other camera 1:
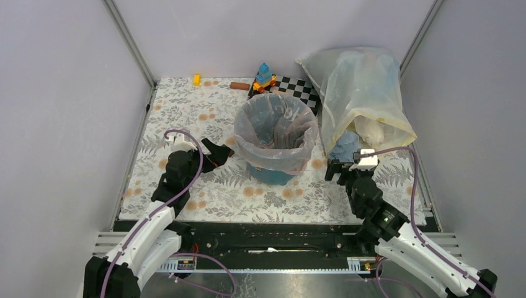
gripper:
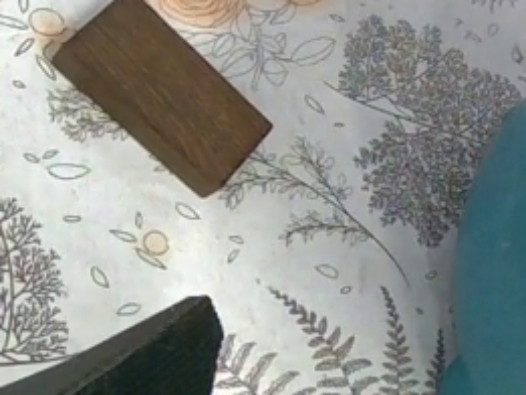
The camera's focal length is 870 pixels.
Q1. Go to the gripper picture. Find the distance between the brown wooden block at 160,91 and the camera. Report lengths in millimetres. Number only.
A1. 273

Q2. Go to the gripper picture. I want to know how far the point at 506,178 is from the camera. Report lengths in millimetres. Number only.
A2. 265

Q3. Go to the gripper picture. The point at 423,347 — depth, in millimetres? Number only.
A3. 309

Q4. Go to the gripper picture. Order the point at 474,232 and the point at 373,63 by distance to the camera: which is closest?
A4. point at 474,232

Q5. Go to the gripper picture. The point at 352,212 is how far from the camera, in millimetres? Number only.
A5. 309

